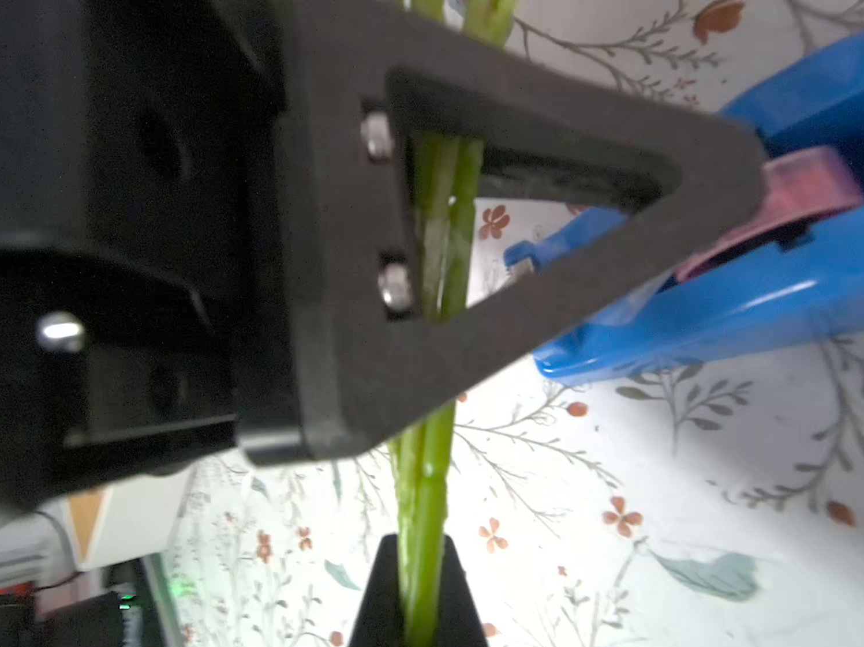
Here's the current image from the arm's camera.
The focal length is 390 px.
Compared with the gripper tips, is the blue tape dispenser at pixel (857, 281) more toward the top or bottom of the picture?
top
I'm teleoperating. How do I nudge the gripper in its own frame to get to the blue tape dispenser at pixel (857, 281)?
right by 9.2cm, then up by 6.2cm, then forward by 1.6cm
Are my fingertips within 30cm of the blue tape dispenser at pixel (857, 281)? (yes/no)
yes
